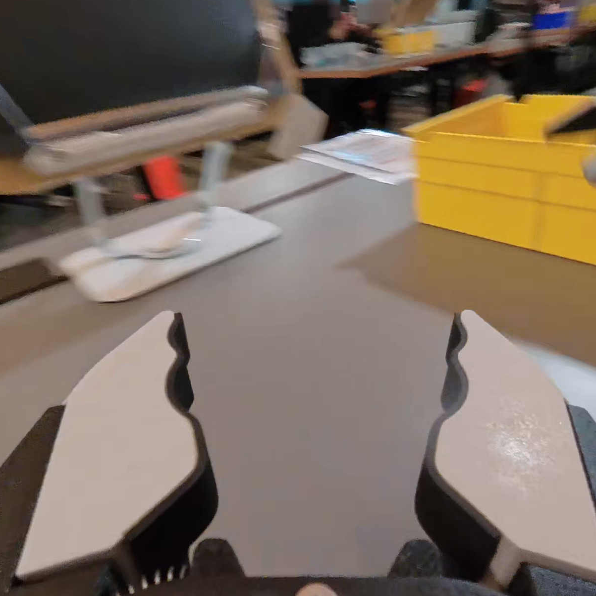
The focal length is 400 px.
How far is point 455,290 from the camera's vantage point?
0.349 meters

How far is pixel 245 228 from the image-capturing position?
53.2cm

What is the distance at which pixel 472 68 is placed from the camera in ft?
9.115

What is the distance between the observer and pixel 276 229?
1.699 ft

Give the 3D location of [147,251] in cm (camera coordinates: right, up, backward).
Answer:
(-17.5, 5.1, -49.4)

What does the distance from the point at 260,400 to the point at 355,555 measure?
0.394ft

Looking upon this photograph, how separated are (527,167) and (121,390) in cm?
38.3

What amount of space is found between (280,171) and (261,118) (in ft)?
1.097

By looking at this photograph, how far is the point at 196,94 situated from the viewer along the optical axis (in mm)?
403

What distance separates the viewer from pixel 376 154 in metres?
0.771

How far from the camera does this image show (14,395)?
0.314 meters

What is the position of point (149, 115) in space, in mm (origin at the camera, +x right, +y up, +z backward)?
(-127, 157, -376)

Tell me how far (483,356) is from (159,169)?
126.71 inches

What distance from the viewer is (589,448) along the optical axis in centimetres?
7.0

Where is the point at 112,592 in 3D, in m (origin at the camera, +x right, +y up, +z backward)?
(-0.027, -0.044, -0.057)

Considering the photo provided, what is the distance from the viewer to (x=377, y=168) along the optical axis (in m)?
0.689
